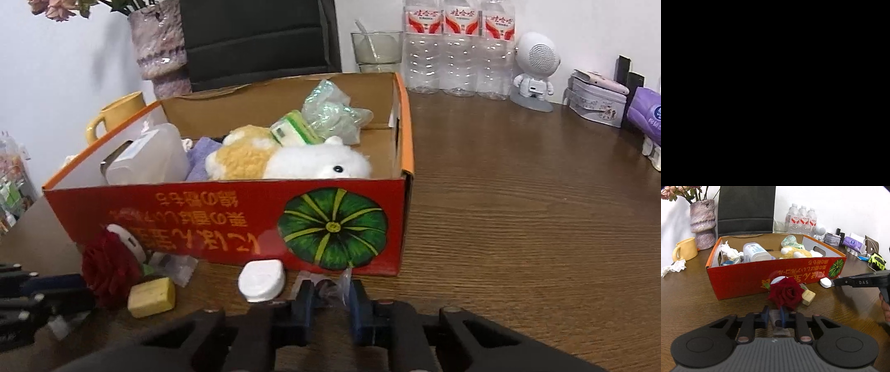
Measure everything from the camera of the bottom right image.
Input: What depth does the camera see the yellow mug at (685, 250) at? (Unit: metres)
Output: Around 0.292 metres.
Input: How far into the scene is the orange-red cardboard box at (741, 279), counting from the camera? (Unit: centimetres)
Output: Around 17.0 centimetres.
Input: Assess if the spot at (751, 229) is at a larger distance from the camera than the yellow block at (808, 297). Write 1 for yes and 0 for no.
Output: 1
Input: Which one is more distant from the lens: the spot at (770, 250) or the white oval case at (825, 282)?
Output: The spot at (770, 250).
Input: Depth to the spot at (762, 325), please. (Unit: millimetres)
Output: Around 90 millimetres.
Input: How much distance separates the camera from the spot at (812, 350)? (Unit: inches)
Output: Around 1.9 inches.
